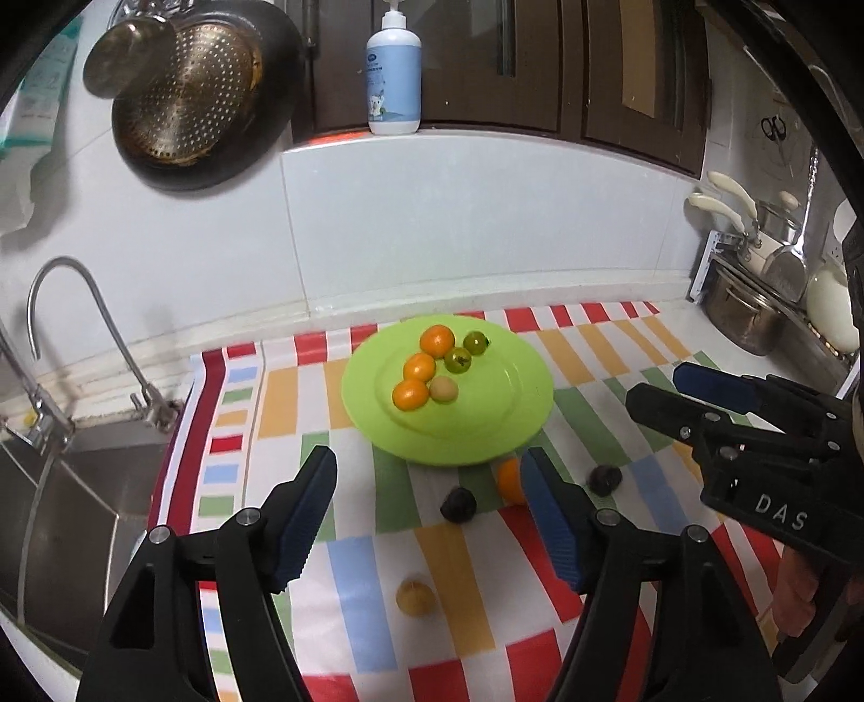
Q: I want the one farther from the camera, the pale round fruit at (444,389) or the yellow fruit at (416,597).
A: pale round fruit
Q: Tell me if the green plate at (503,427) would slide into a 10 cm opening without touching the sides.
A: no
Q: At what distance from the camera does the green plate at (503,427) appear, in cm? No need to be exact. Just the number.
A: 30
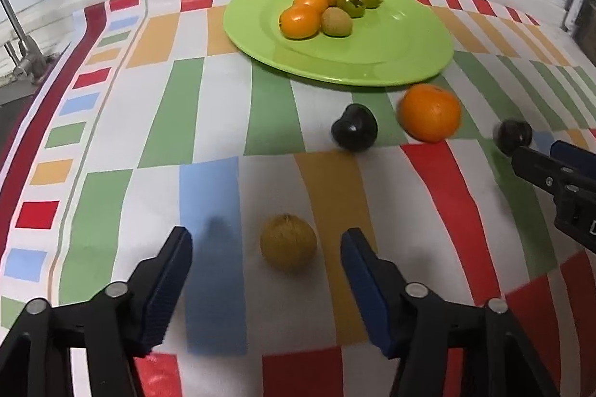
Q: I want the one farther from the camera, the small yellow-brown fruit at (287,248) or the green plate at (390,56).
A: green plate
